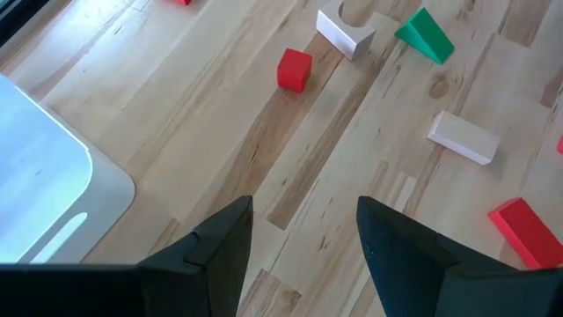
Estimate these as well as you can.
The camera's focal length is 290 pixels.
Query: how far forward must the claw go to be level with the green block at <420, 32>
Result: 9.7 inches
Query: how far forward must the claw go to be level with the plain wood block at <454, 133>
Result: 7.1 inches
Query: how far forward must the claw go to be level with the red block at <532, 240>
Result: 4.6 inches
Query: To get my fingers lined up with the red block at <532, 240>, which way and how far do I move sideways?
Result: Right: 8.3 inches
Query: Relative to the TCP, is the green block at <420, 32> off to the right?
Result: Yep
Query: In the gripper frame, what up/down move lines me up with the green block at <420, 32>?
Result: Up: 3.2 inches
